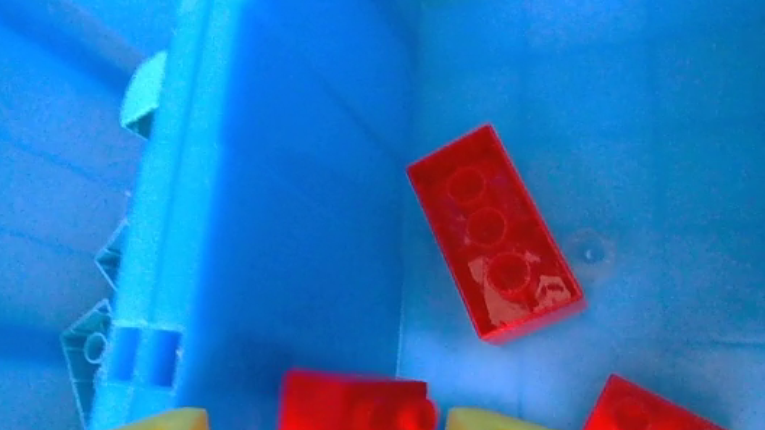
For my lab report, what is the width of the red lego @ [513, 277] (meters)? 0.031
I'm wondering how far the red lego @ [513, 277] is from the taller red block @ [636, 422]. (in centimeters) 5.2
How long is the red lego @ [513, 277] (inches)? 2.5
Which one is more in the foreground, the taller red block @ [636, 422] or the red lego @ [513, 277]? taller red block
